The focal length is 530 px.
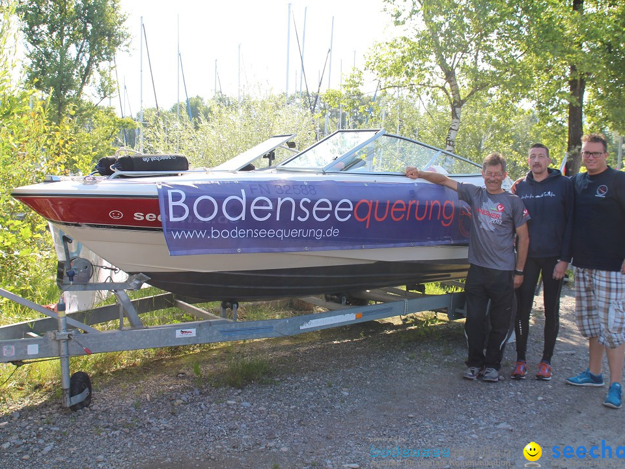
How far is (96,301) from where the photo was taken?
192 inches

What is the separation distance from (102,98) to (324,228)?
60.6 feet

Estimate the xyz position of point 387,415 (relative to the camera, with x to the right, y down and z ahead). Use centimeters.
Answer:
(49, 118, 345)

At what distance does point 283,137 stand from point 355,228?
177 cm

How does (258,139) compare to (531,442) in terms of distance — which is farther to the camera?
(258,139)

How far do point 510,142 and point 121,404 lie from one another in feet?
40.1

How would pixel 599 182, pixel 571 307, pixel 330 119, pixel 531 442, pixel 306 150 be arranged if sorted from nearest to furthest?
pixel 531 442 < pixel 599 182 < pixel 306 150 < pixel 571 307 < pixel 330 119

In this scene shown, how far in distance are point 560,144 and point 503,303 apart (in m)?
9.54

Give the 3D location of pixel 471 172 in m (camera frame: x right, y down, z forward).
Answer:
(1.68, -0.65, 5.57)

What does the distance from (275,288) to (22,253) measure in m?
2.26

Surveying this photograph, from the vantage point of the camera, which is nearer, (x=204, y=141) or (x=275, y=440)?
(x=275, y=440)

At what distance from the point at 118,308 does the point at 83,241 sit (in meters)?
0.96

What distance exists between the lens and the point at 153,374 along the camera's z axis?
4.12 meters

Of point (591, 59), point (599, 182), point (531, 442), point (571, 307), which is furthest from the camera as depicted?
point (591, 59)

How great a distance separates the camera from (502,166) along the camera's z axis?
395cm

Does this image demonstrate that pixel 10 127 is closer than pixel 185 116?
Yes

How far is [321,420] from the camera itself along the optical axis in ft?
11.0

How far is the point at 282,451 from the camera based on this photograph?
293 centimetres

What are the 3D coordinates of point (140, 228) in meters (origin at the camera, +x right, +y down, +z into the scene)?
(-1.08, -0.04, 3.36)

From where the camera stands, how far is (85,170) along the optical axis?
246 inches

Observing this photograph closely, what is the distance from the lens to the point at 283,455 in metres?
2.88

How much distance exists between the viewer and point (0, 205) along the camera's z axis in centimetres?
470

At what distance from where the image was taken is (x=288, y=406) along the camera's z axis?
3561mm
